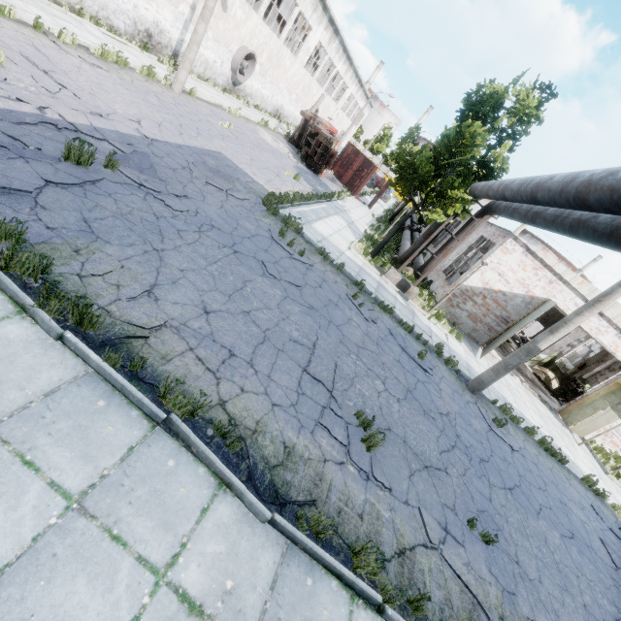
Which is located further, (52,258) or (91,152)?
(91,152)

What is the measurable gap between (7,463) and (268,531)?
101 inches

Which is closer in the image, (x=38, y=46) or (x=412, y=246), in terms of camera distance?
(x=38, y=46)

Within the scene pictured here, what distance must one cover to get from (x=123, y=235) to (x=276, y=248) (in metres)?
4.40

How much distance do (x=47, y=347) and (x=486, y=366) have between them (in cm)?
1634

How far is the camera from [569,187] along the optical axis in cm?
464

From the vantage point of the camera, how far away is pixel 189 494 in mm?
3291

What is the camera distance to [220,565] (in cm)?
303

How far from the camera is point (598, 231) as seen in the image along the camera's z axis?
5.20m

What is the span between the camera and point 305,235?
11.5 m

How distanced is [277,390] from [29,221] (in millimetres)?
4423

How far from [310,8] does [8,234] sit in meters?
32.7

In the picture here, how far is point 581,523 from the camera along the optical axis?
8.95 m

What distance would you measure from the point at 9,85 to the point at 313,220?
9992mm

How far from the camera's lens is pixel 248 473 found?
152 inches

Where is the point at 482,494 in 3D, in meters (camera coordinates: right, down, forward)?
(3.77, 4.03, 6.80)

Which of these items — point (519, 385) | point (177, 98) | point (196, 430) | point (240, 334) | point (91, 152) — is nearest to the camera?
point (196, 430)

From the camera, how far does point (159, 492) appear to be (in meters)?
3.14

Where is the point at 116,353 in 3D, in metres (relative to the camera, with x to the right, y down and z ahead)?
(-2.42, 0.54, 3.89)

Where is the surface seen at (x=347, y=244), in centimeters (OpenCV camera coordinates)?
(180, -320, 1495)

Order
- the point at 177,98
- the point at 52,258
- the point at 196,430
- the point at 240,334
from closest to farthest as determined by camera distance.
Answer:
the point at 196,430 → the point at 52,258 → the point at 240,334 → the point at 177,98

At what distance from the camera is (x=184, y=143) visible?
35.3 ft
